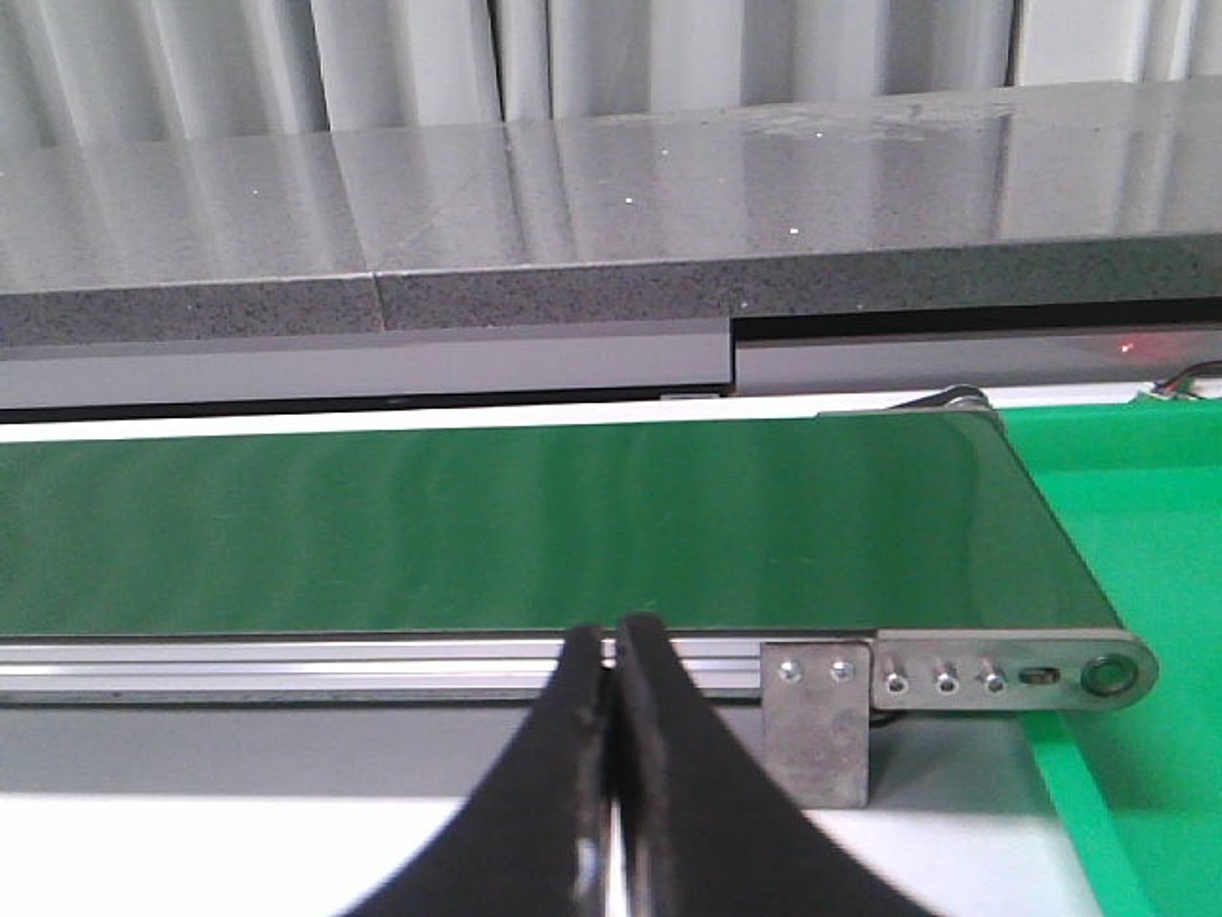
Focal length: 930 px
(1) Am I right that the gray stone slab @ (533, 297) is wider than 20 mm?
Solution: Yes
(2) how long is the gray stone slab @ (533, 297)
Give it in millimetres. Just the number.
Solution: 212
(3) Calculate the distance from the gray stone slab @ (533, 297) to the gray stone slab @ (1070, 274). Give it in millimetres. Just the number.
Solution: 314
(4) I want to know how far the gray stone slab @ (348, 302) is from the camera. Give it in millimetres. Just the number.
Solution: 591
